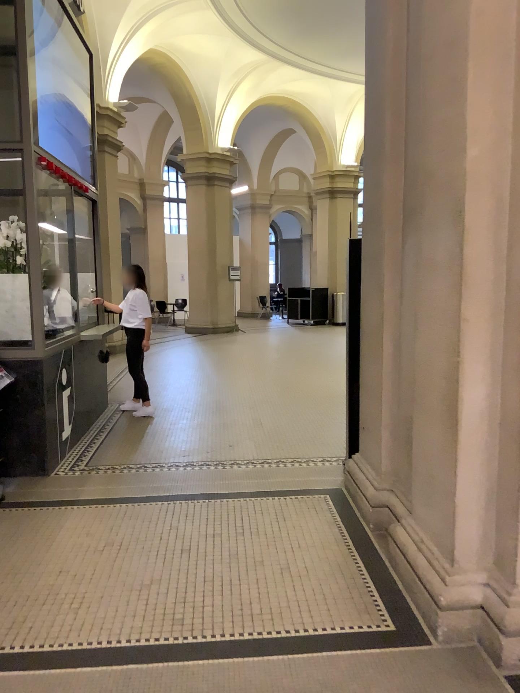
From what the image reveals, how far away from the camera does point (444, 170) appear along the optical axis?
243 centimetres

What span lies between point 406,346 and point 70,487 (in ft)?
8.44

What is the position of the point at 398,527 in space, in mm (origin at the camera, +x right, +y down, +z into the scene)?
(699, 937, 2939)

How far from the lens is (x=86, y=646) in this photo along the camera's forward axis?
238 centimetres

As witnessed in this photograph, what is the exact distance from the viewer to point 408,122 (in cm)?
319

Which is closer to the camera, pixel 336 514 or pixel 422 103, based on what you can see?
pixel 422 103

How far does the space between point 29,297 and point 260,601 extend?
114 inches

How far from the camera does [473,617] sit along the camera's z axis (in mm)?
2375

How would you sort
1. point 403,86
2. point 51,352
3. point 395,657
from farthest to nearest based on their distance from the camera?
point 51,352, point 403,86, point 395,657

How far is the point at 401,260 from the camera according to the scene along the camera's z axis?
3344 millimetres

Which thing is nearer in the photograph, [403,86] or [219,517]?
[403,86]

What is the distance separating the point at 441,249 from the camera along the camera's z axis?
2.47 m

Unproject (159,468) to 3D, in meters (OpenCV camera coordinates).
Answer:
(-0.80, 0.98, 4.56)

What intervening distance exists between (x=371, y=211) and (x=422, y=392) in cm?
142

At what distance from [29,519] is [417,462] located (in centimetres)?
243

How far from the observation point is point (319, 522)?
358 cm

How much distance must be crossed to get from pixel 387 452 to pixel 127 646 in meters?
1.89

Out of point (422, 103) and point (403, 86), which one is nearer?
point (422, 103)

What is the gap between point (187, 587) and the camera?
283cm

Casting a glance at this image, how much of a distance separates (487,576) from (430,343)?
1.01 metres

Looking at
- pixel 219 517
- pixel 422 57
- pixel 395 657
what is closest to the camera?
pixel 395 657

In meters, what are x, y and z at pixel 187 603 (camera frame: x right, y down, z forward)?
(-0.35, 1.21, 2.69)

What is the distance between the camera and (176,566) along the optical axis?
3041 millimetres
